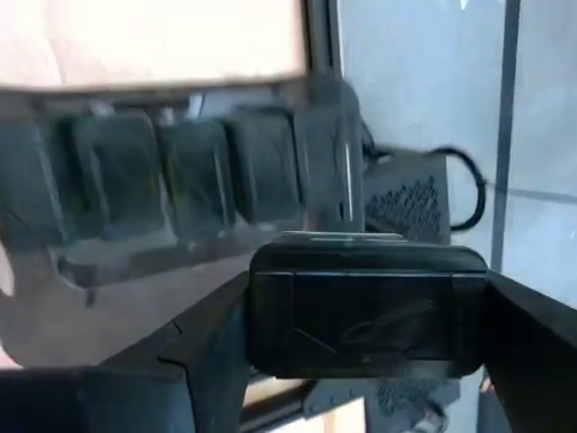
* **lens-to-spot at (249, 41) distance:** 0.9 ft
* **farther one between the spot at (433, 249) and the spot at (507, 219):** the spot at (507, 219)
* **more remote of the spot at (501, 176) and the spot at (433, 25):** the spot at (501, 176)
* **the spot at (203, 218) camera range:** 0.7 ft
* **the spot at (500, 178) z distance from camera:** 5.1 ft
